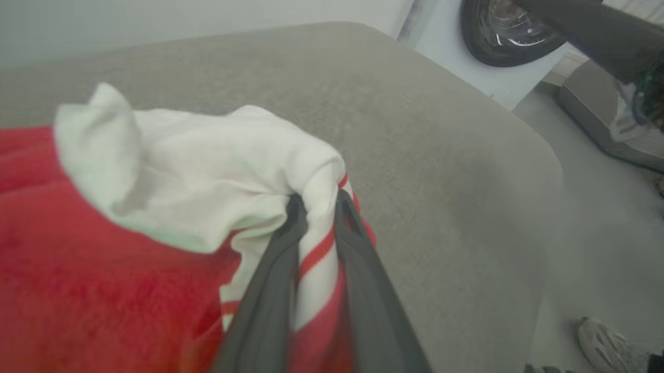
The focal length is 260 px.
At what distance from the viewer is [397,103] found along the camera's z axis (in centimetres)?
32.1

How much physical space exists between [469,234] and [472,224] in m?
0.01

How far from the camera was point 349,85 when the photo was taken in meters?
0.31

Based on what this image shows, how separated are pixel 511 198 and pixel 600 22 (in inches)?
7.25

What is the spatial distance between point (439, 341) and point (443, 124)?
25.1 cm

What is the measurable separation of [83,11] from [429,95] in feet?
1.69

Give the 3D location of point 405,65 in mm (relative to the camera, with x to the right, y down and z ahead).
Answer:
(119, -197, 411)

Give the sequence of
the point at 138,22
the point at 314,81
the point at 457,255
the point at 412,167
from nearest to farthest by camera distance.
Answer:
the point at 457,255
the point at 412,167
the point at 314,81
the point at 138,22

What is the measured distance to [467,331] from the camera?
0.18 meters

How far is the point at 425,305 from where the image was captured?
0.588 ft

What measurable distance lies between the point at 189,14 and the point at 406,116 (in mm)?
434

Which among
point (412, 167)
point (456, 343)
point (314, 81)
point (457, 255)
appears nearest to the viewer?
point (456, 343)

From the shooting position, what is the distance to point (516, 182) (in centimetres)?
30.5

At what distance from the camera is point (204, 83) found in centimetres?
24.3

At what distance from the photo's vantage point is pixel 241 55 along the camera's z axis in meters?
0.30

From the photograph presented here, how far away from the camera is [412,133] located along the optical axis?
0.947ft

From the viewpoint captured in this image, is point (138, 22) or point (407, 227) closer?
point (407, 227)

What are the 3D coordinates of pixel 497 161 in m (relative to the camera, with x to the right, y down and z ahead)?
(0.207, -0.031, 0.319)

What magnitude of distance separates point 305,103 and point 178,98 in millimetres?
116

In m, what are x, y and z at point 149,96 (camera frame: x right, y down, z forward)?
(-0.157, -0.077, 0.212)

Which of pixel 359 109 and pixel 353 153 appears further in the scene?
pixel 359 109

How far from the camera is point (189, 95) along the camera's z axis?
0.23 meters
